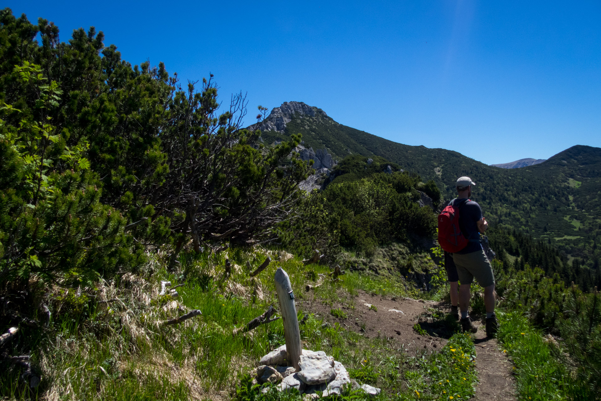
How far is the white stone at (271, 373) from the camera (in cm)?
258.4
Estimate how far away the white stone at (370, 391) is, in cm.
263.9
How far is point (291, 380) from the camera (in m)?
2.459
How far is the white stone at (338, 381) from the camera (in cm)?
257.8
